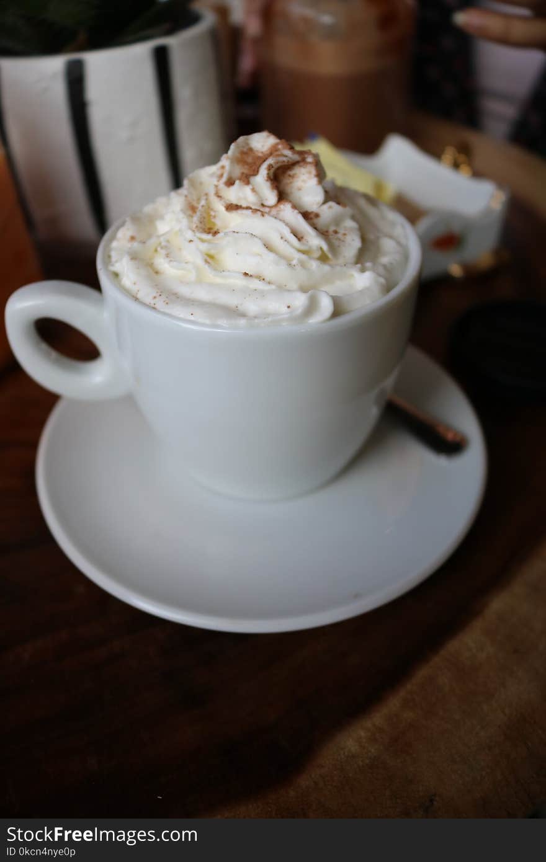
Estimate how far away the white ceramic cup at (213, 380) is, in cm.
25.6
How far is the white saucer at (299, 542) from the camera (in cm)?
26.9
